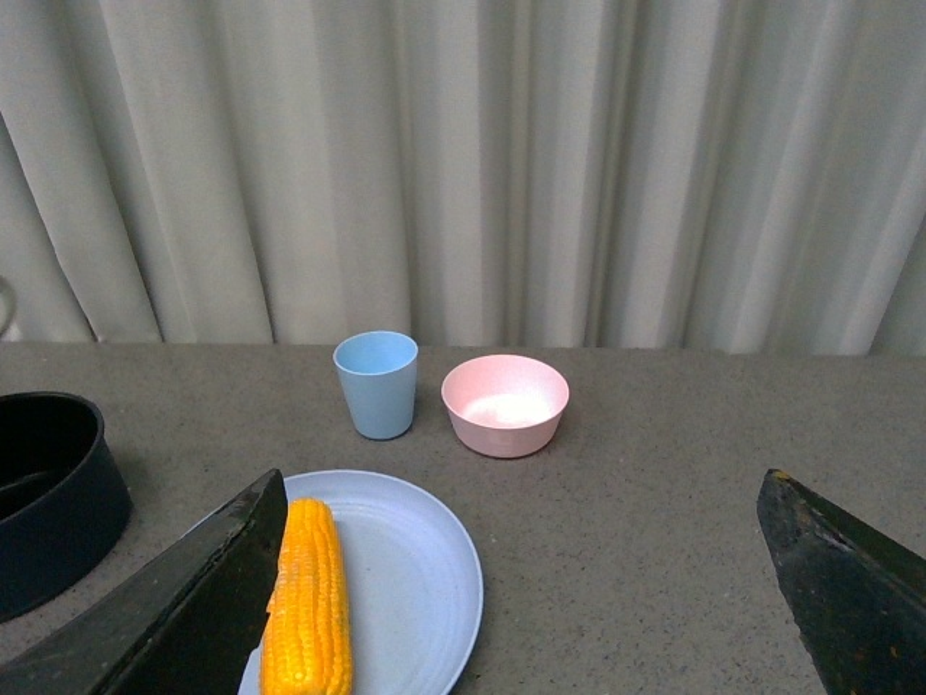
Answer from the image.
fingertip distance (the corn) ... 27.6 cm
